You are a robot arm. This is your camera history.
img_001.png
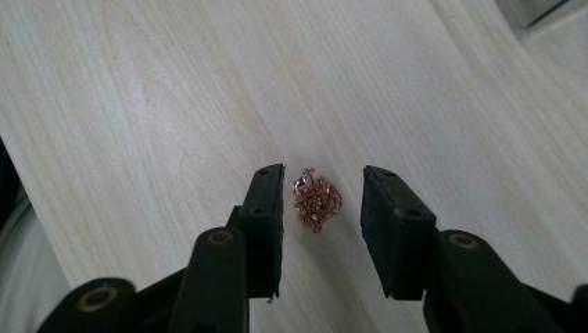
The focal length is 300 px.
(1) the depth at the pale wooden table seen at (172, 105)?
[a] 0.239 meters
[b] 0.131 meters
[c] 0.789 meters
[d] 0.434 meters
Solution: b
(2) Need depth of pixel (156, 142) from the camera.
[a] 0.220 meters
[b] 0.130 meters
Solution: b
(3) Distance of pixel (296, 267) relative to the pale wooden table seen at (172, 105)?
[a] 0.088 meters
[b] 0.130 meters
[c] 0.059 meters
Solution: a
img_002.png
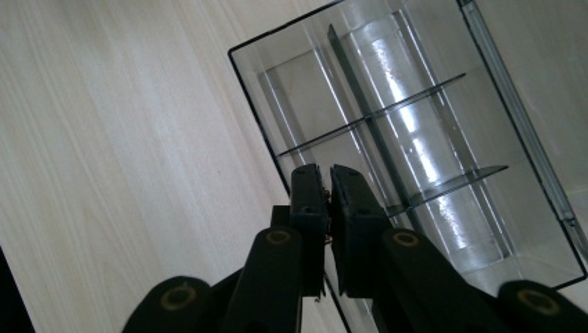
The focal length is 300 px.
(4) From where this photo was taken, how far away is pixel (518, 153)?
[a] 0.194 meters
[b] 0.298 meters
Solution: a
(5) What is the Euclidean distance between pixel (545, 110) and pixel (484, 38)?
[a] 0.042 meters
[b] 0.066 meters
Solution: b
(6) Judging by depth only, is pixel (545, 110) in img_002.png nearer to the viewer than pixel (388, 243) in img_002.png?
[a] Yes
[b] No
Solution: b
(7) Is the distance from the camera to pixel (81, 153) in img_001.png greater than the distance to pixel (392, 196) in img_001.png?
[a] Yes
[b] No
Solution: a
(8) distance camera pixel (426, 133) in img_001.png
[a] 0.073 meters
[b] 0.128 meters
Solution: b
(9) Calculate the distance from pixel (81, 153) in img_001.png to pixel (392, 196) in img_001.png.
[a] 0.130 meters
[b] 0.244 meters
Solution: a
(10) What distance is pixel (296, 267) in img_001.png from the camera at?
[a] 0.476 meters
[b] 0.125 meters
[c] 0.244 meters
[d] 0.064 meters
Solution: b
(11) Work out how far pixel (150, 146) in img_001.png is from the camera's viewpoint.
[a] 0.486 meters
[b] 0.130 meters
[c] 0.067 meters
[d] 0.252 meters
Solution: b
